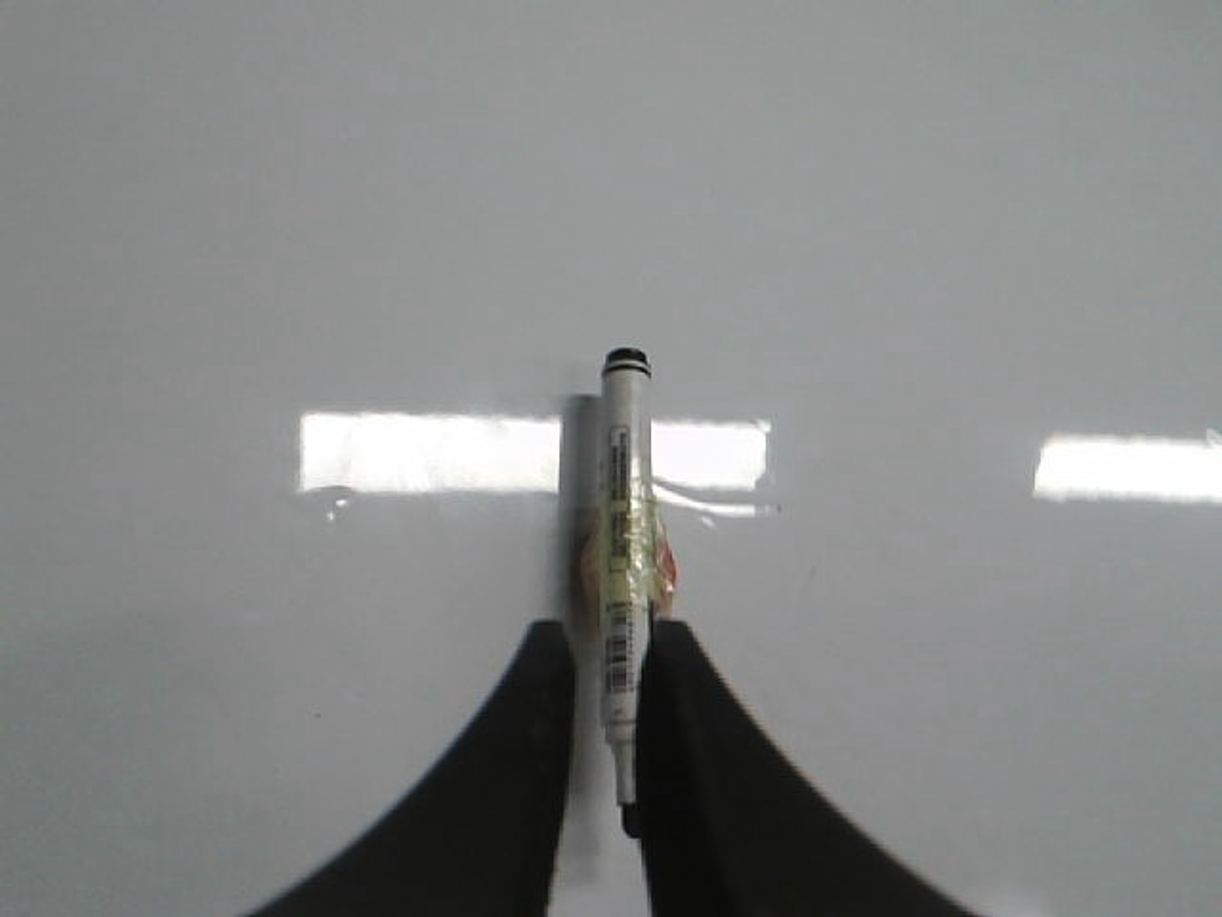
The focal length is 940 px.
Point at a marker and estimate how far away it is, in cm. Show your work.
Pixel: (625, 482)
Endpoints: (627, 348), (627, 831)
Apparent size = 831 - 348 = 483 px
Real size ≈ 12.8 cm
Depth = focal length * real size / apparent size = 940 * 12.8 / 483 = 24.9 cm
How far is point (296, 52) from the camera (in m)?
0.302
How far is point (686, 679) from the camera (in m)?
0.097
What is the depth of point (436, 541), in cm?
25.9
